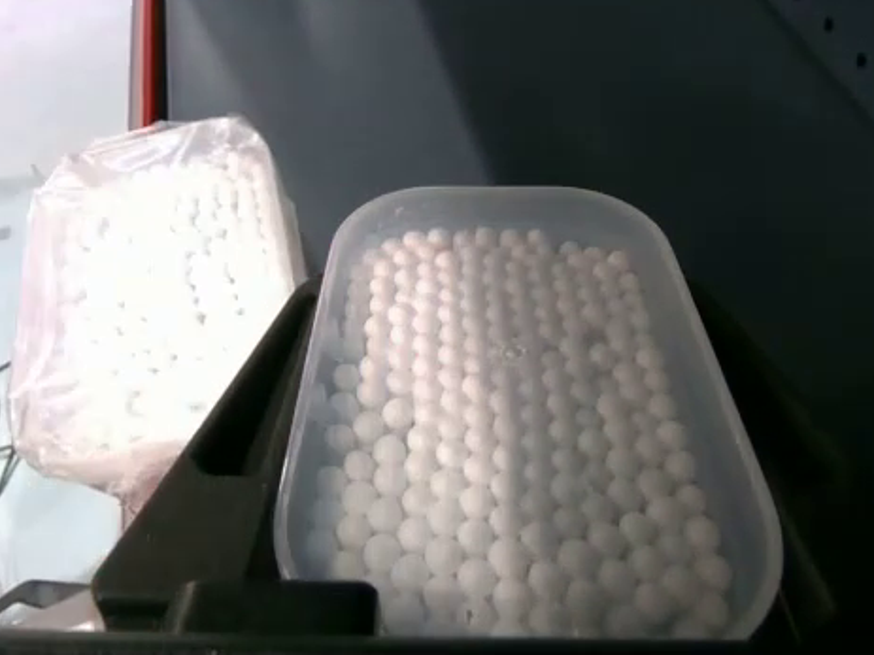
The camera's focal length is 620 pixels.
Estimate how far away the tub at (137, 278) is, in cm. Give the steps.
True size: about 9.3 cm
Edges: (17, 451), (248, 122)
Size in the image = sqrt((248 - 17)^2 + (451 - 122)^2) = 402 px
Distance from the camera = focal length * true size / size in the image = 620 * 9.3 / 402 = 14.3 cm
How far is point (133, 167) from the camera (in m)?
0.16
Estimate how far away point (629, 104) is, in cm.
27.6
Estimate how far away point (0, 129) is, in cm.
150.1
